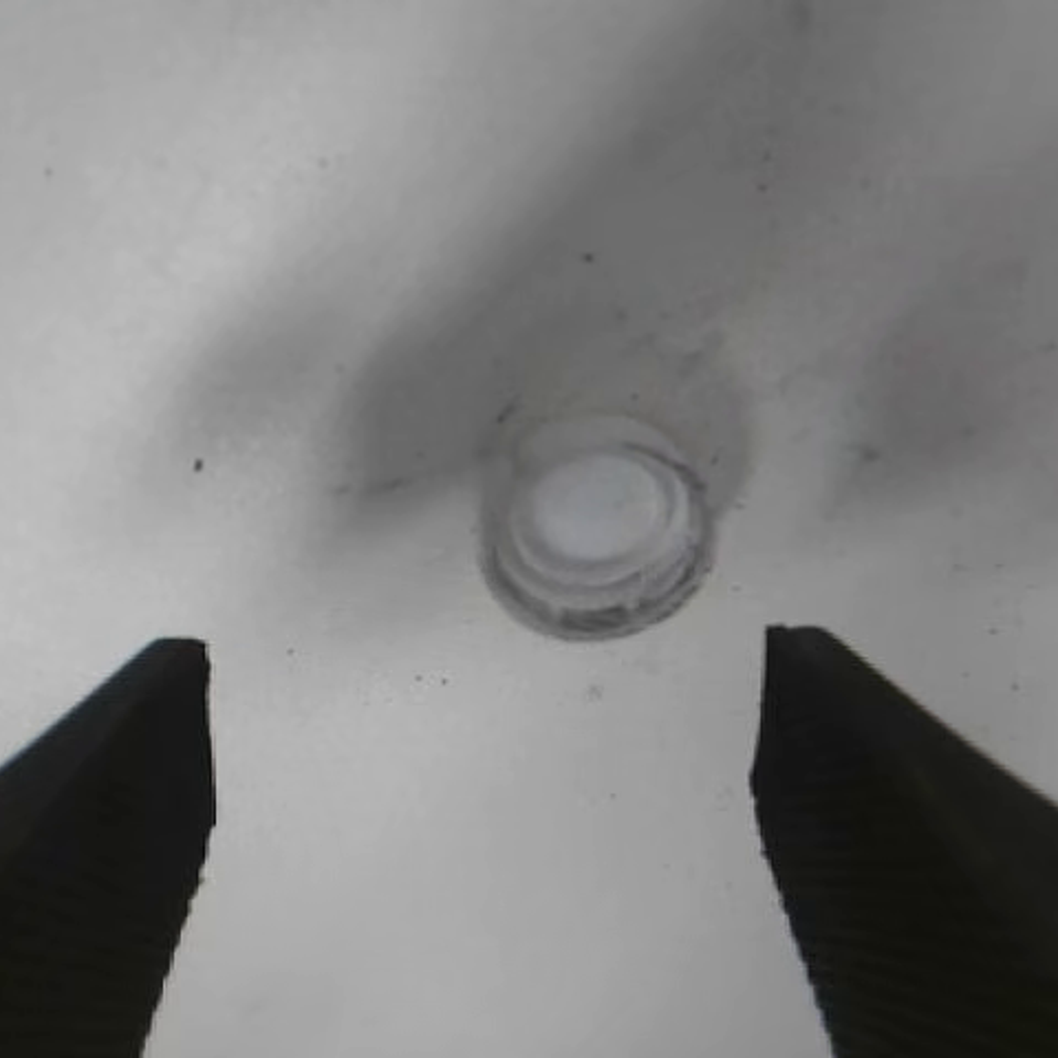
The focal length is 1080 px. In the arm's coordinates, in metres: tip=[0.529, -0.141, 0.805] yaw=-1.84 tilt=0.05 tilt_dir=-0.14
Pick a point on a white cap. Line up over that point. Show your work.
White cap: at (598, 527)
Spot straight below the gripper: (491, 594)
Offset right in the image ~ 0.014 m
Offset up in the image ~ 0.010 m
Image right, in the arm's axes = (cos(yaw), sin(yaw)) = (cos(-1.84), sin(-1.84)) = (-0.266, -0.964)
Image up, in the arm's axes = (-sin(yaw), cos(yaw)) = (0.964, -0.266)
Move = offset right * image right + offset up * image up = 0.014 * (-0.266, -0.964) + 0.010 * (0.964, -0.266) = (0.006, -0.016) m
New position = tip + move = (0.529, -0.141) + (0.006, -0.016) = (0.535, -0.157) m
Length of the move = sqrt(0.006**2 + (-0.016)**2) = 0.017 m
Lined up before moving (within 0.02 m)? 0.017 < 0.02, so yes
